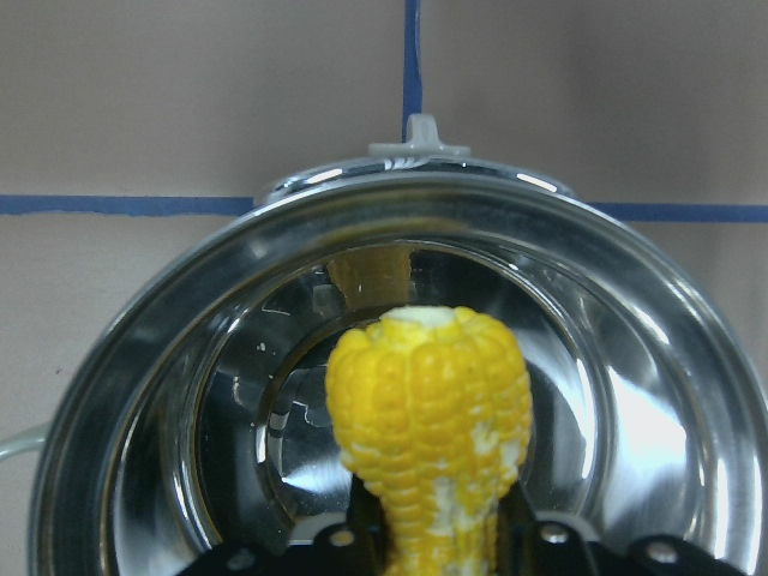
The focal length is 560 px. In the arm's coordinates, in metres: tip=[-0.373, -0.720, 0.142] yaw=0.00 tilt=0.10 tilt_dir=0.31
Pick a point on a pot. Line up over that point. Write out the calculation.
Pot: pixel (190, 443)
Spot straight below the gripper: (430, 489)
Error right in the image ≈ -0.089 m
Error up in the image ≈ -0.011 m, ignoring height (the point only appears above the landing spot because of the viewpoint)
Image right, in the arm's axes = (cos(yaw), sin(yaw)) = (cos(0.00), sin(0.00)) = (1.000, 0.000)
Image up, in the arm's axes = (-sin(yaw), cos(yaw)) = (0.000, 1.000)
Move = error right × image right + error up × image up = -0.089 × (1.000, 0.000) + (-0.011) × (0.000, 1.000) = (-0.089, -0.011) m
Goal = tip + move = (-0.373, -0.720) + (-0.089, -0.011) = (-0.462, -0.731) m
Distance to move = √((-0.089)² + (-0.011)²) = 0.090 m
Lined up to begin with (within 0.02 m)? 0.090 ≥ 0.02, so no
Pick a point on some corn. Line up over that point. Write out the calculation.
Corn: pixel (427, 387)
Spot straight below the gripper: (430, 489)
Error right in the image ≈ -0.005 m
Error up in the image ≈ 0.038 m
Image right, in the arm's axes = (cos(yaw), sin(yaw)) = (cos(0.00), sin(0.00)) = (1.000, 0.000)
Image up, in the arm's axes = (-sin(yaw), cos(yaw)) = (0.000, 1.000)
Move = error right × image right + error up × image up = -0.005 × (1.000, 0.000) + 0.038 × (0.000, 1.000) = (-0.005, 0.038) m
Goal = tip + move = (-0.373, -0.720) + (-0.005, 0.038) = (-0.378, -0.682) m
Distance to move = √((-0.005)² + 0.038²) = 0.038 m
Lined up to begin with (within 0.02 m)? 0.038 ≥ 0.02, so no
